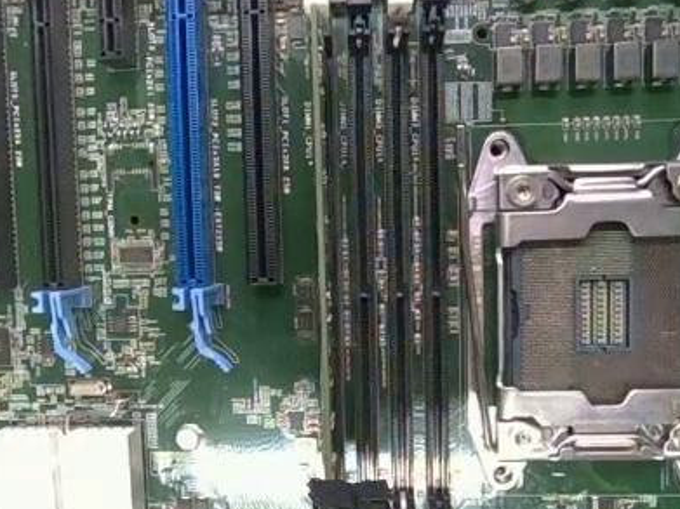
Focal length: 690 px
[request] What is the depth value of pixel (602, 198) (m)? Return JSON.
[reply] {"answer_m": 0.189}
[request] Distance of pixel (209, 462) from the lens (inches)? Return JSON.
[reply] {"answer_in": 8.0}
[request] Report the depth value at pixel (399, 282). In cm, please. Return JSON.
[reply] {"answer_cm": 19.9}
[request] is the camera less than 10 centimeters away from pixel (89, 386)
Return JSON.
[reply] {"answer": false}
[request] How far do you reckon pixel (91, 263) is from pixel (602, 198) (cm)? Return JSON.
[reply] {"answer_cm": 14.9}
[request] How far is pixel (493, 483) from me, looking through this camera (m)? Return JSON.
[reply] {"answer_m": 0.199}
